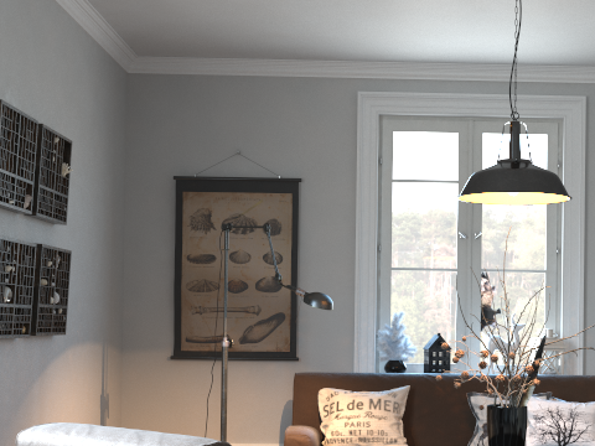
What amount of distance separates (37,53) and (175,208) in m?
1.87

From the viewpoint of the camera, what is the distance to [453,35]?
6.23 metres

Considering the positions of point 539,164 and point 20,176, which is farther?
point 539,164

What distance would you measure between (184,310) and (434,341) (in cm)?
156

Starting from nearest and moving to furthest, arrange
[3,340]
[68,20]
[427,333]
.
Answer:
[3,340], [68,20], [427,333]

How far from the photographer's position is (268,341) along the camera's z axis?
270 inches

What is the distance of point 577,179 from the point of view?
6811 millimetres

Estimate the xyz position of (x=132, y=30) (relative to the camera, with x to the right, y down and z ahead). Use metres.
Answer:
(-0.91, -1.07, 6.42)

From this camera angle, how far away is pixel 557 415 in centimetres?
580

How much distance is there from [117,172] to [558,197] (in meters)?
3.00

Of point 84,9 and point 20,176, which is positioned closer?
point 20,176

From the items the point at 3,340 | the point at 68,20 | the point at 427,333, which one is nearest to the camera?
the point at 3,340

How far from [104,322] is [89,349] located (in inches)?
13.8

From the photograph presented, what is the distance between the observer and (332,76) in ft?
23.0

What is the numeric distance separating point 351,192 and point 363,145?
1.00 feet

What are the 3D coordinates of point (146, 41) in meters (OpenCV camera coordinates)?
(-0.86, -1.05, 6.66)

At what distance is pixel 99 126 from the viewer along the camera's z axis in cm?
643

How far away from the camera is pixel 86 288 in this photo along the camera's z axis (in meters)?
6.12

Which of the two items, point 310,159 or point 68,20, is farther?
point 310,159

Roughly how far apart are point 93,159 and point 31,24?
119 centimetres

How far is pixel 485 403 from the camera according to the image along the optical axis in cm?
593

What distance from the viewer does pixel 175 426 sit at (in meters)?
6.87

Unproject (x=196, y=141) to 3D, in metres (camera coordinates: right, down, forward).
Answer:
(-0.62, -0.50, 7.03)
